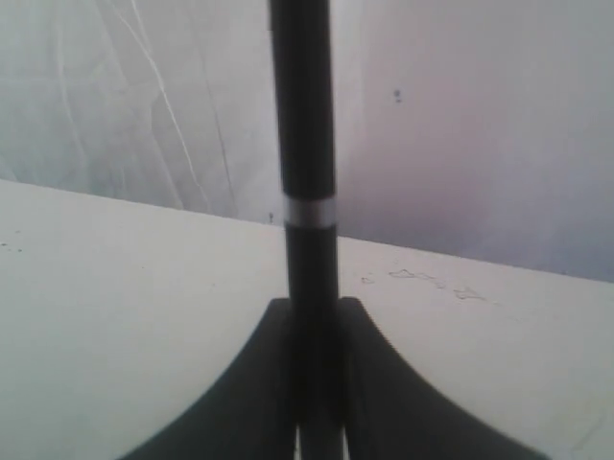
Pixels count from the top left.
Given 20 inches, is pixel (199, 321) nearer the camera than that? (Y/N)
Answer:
Y
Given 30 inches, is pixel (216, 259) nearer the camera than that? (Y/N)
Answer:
Y
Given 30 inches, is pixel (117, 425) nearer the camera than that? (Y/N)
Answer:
Y
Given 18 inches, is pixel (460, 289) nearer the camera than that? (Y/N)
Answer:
Y
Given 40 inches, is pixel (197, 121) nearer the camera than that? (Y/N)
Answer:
Y
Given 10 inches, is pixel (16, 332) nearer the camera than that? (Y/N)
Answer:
N
